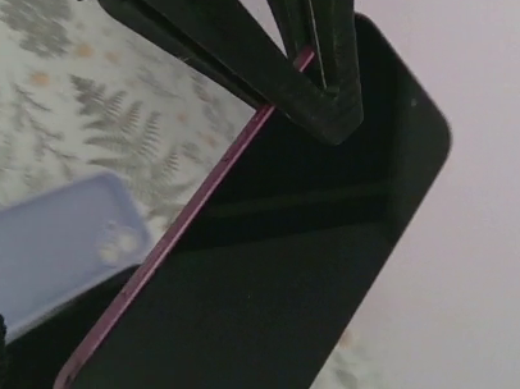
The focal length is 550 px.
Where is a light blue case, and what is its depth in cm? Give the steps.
Pixel: (31, 252)
Edge pixels: (16, 204), (67, 302)
Apparent size = √((67 − 16)² + (302 − 204)²) = 110 px
Physical size ≈ 7.6 cm
Distance = focal length × physical size / apparent size = 550 × 7.6 / 110 = 38.0 cm
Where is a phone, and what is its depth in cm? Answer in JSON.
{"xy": [201, 353], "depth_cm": 15.3}
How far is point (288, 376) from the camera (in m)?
0.168
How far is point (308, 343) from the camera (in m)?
0.171
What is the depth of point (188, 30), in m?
0.137
